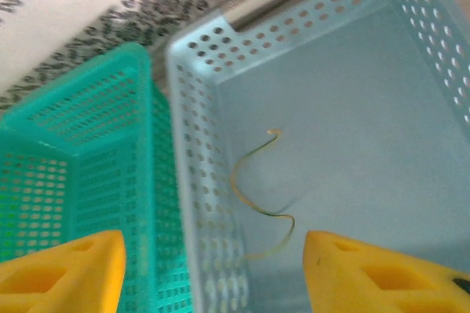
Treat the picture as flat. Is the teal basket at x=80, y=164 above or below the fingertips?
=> above
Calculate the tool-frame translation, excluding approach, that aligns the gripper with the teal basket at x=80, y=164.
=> left by 18.6 cm, down by 17.0 cm
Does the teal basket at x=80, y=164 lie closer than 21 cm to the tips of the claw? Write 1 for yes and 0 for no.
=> 0
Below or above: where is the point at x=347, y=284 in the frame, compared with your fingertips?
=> below
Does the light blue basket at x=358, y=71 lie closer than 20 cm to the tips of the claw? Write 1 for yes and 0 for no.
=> 0
